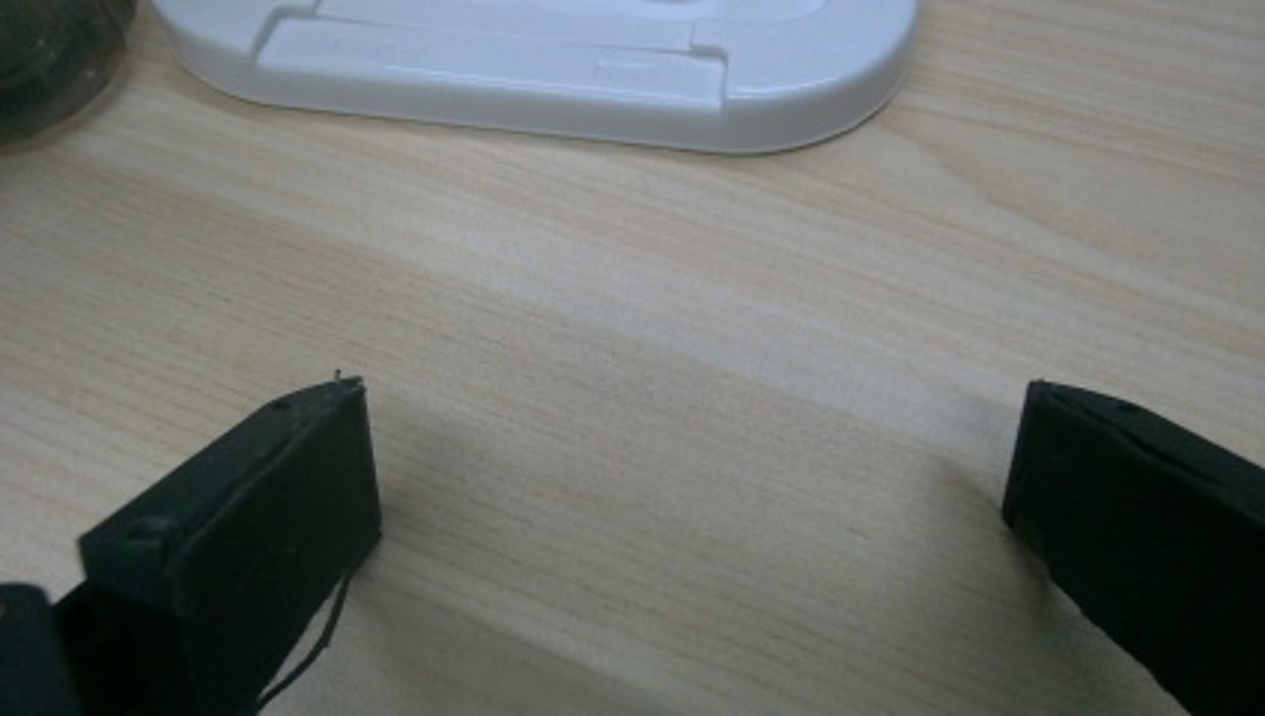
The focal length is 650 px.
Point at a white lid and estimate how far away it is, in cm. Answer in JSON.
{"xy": [714, 76], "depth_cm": 12.5}
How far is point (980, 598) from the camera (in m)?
0.092
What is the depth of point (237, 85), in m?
0.134
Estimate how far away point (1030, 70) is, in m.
0.141
